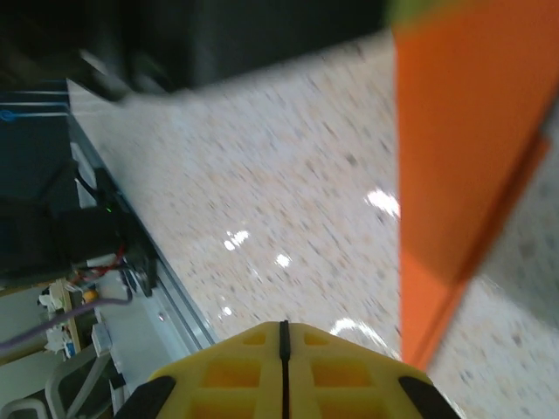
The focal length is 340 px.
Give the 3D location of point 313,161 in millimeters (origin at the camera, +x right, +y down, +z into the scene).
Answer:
(14, -22, 146)

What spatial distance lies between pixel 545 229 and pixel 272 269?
0.13 m

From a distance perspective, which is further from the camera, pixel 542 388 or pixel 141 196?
pixel 141 196

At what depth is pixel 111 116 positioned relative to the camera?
15.00 inches

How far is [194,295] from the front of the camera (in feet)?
0.96

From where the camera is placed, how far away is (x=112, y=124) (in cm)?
38.5

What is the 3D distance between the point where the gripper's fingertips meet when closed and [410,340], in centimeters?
5.8

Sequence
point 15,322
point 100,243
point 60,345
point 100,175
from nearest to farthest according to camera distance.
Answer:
point 100,243 → point 100,175 → point 60,345 → point 15,322

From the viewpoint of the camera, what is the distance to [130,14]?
0.208ft

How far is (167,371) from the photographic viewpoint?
6.5 cm

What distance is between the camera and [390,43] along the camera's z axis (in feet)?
0.35

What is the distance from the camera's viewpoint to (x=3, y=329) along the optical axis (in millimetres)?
2585

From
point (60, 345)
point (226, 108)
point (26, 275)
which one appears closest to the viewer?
point (226, 108)

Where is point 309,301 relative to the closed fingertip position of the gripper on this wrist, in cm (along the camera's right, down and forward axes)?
(1.3, 0.9, 7.6)

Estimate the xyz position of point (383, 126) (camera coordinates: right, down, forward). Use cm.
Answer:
(3.5, -3.0, 11.6)

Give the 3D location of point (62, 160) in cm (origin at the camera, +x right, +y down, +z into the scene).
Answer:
(-41.1, -10.0, 63.7)

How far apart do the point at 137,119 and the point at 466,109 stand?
0.958 ft

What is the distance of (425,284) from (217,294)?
17.3cm

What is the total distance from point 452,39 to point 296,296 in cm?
12.9

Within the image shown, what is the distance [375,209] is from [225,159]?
0.11m

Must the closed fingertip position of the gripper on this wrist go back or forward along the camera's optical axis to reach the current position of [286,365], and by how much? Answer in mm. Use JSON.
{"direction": "back", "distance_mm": 27}

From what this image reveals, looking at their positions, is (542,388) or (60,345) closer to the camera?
(542,388)

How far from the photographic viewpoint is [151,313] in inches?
16.14

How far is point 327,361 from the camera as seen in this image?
6.9 centimetres

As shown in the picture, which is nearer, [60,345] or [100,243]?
[100,243]

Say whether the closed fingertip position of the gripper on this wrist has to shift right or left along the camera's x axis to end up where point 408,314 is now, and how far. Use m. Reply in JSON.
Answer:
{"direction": "right", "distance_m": 0.045}

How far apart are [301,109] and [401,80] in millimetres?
48
